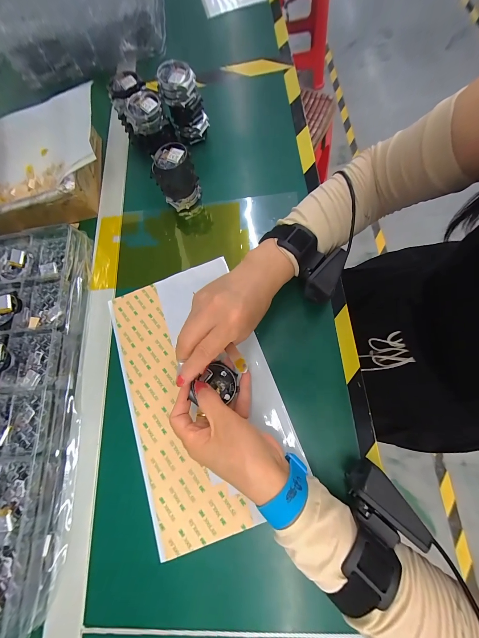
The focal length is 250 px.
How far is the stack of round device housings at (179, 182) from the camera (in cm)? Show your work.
Opposite edges: (161, 146), (192, 209)
Actual size ≈ 9.8 cm
Size in the image = √((192 − 161)² + (209 − 146)²) = 70 px
Distance from the camera = focal length × actual size ÷ size in the image = 250 × 9.8 ÷ 70 = 35.0 cm
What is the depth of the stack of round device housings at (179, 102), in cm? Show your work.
Opposite edges: (169, 59), (195, 143)
Actual size ≈ 13.1 cm
Size in the image = √((195 − 169)² + (143 − 59)²) = 88 px
Distance from the camera = focal length × actual size ÷ size in the image = 250 × 13.1 ÷ 88 = 37.2 cm
